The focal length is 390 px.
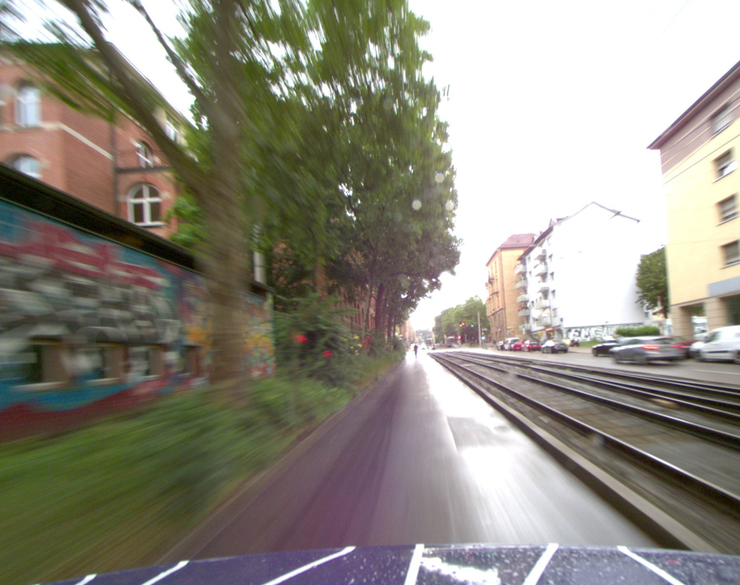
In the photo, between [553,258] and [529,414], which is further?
[553,258]

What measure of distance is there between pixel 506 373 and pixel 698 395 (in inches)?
361

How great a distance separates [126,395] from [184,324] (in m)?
2.90

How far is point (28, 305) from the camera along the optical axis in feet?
24.9

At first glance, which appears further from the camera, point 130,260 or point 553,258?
point 553,258

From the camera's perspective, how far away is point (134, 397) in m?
9.57

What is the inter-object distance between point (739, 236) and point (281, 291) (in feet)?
88.8

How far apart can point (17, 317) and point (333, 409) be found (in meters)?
5.59

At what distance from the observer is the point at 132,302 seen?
10.0 m

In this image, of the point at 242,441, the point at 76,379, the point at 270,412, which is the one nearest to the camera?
the point at 242,441

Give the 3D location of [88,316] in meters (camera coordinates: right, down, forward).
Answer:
(-5.53, 0.57, 8.74)

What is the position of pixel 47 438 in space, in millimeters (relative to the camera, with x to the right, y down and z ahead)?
(-5551, 2621, 7427)

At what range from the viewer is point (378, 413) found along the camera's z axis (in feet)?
31.5

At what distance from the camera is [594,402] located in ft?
28.4

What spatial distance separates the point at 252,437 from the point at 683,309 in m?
32.2

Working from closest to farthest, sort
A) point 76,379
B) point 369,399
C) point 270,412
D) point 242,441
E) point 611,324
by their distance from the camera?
point 242,441
point 270,412
point 76,379
point 369,399
point 611,324

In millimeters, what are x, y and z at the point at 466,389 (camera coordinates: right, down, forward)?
(3275, 3229, 12500)

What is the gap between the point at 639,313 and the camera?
169 ft

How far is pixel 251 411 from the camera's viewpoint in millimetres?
6154

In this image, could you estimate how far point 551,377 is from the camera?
14.2 metres

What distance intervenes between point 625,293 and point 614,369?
4576 cm

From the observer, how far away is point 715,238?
75.8ft
